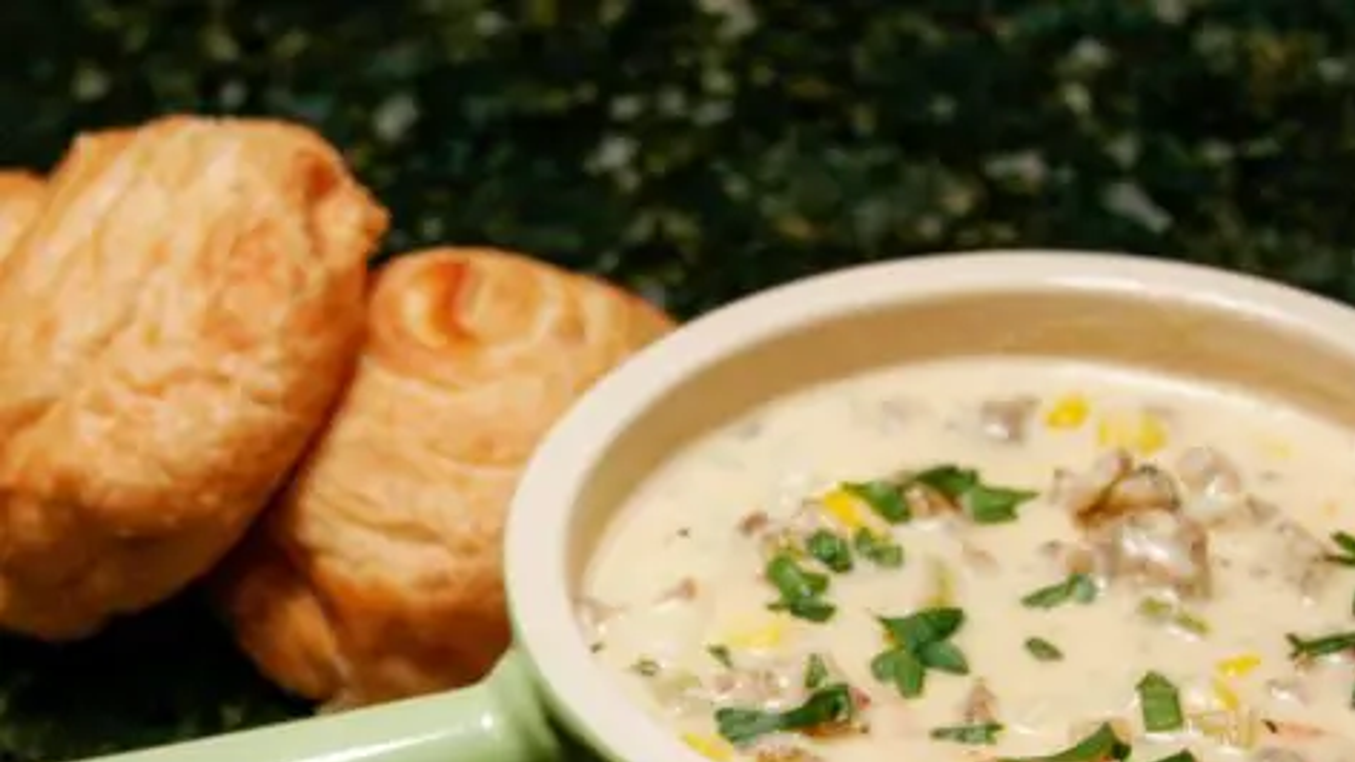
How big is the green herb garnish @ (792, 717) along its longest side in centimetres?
1.6 centimeters
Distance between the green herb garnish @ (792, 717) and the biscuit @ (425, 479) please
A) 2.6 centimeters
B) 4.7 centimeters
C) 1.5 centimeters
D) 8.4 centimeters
D) 8.4 centimeters
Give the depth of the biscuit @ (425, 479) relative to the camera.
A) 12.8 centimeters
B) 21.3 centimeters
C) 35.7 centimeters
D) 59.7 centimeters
D) 59.7 centimeters
